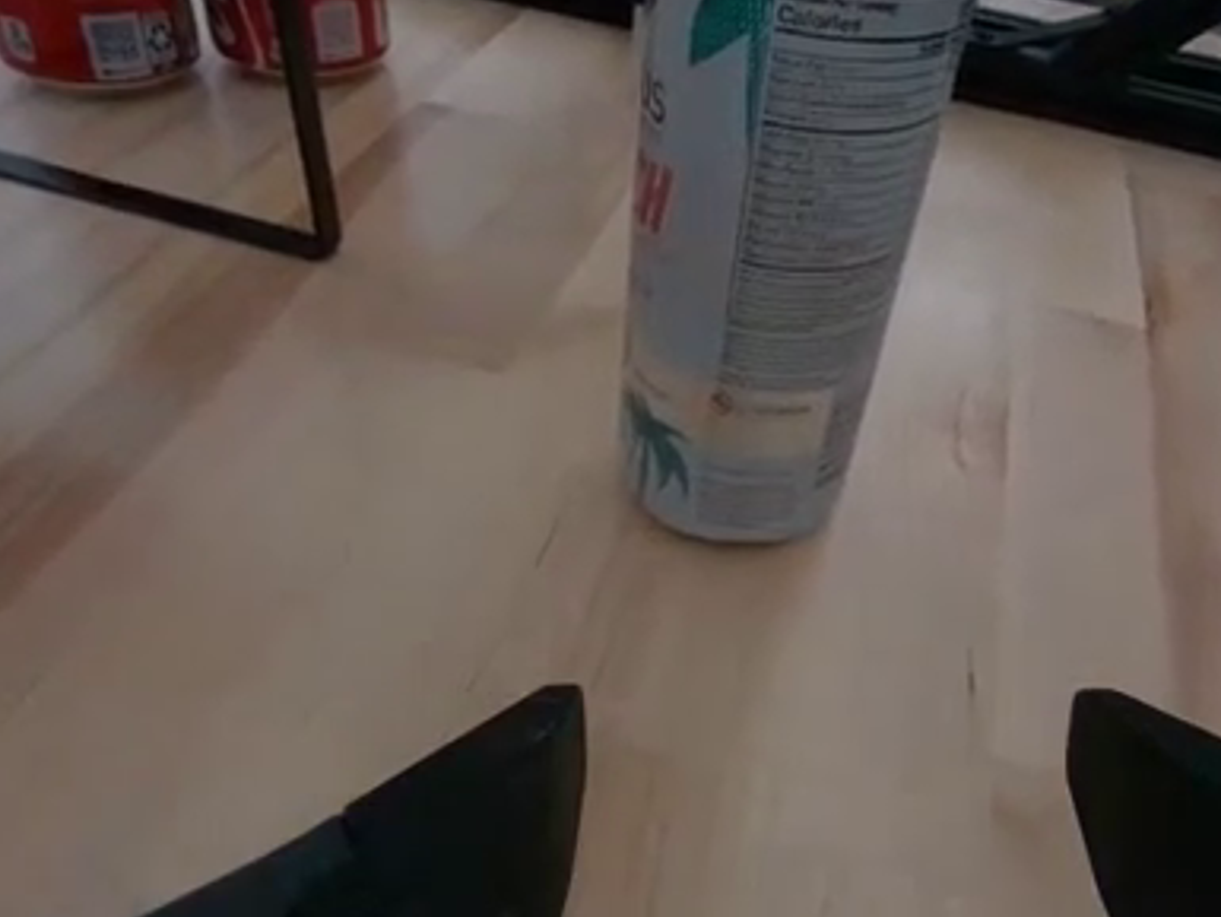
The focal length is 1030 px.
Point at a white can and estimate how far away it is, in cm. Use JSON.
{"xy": [794, 90], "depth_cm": 17.0}
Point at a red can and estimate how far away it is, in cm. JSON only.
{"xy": [90, 33], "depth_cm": 33.7}
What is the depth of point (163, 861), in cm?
17.5
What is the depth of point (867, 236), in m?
0.19
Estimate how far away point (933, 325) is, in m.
0.33
